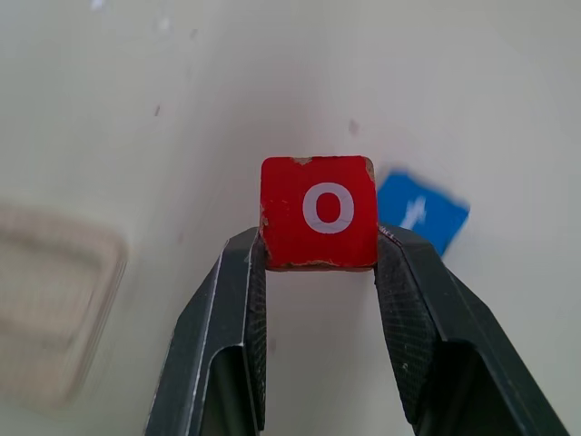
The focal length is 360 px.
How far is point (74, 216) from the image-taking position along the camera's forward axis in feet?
0.470

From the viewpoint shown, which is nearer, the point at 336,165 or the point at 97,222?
the point at 336,165

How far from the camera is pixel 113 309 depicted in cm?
13.4

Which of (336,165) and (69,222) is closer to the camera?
(336,165)

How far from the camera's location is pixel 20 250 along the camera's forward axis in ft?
0.459

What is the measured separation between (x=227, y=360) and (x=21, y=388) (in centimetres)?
11.7

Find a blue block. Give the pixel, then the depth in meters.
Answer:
[422,210], 0.131 meters

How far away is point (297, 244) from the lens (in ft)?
0.302

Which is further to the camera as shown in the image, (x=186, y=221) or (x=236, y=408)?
(x=186, y=221)

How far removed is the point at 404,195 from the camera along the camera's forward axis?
13.3 centimetres

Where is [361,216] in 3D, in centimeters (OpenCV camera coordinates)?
(2.0, 0.0, 9.3)

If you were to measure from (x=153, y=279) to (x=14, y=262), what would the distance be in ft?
0.187

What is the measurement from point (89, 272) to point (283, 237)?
88 mm

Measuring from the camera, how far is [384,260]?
8.6 cm

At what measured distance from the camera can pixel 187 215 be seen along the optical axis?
0.463 feet

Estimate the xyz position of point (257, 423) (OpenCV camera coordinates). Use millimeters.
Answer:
(-6, 40, 68)

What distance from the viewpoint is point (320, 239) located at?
9.2cm
